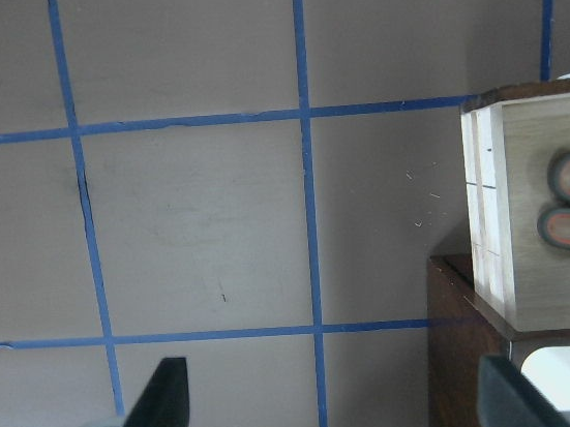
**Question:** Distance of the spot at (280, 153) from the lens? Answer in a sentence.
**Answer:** The distance between the lens and the spot at (280, 153) is 0.498 m.

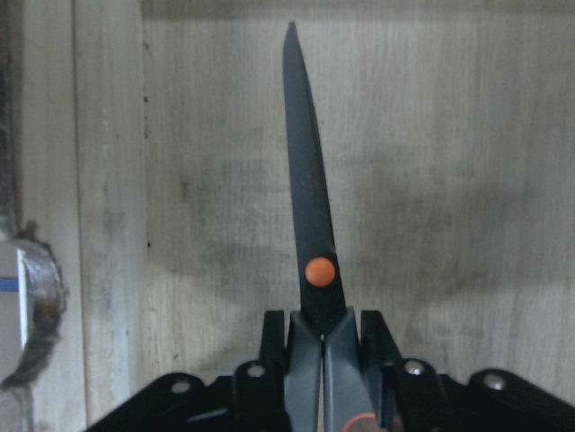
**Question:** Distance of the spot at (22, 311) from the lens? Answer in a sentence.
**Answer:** The distance between the lens and the spot at (22, 311) is 0.126 m.

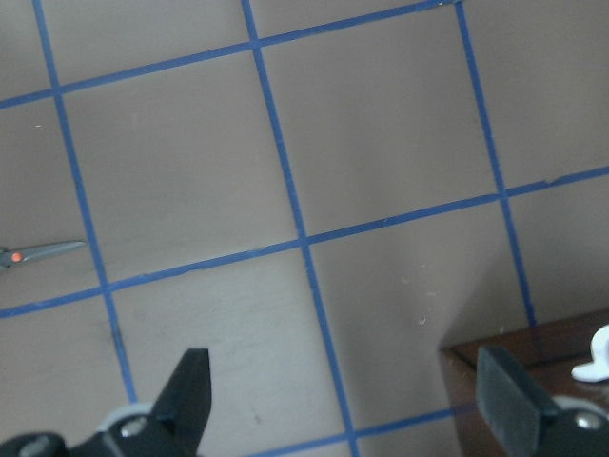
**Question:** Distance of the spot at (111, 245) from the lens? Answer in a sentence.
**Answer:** The distance between the lens and the spot at (111, 245) is 0.518 m.

